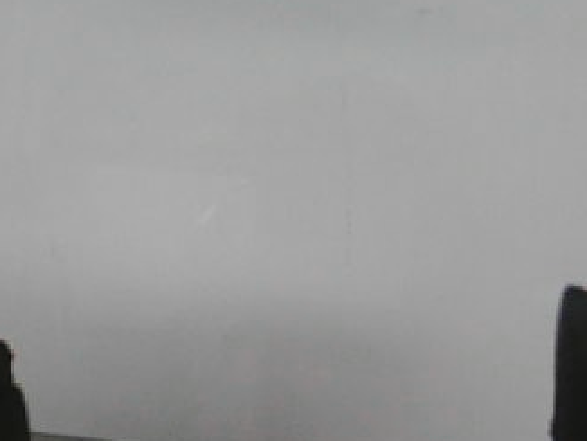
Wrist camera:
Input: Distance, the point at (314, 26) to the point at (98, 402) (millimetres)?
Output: 225
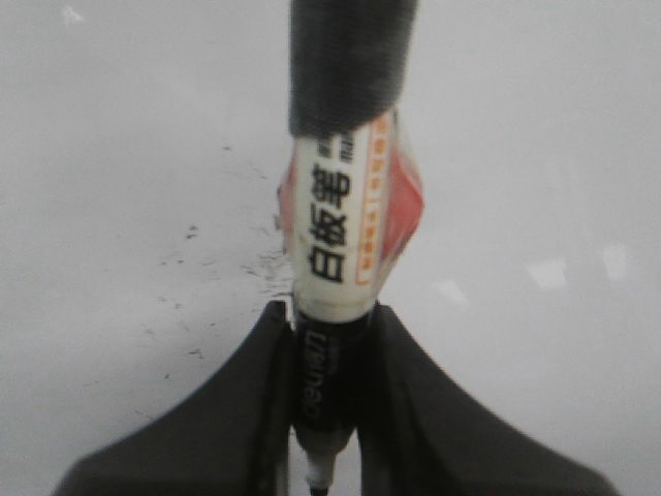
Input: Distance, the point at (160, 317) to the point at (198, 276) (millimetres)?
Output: 30
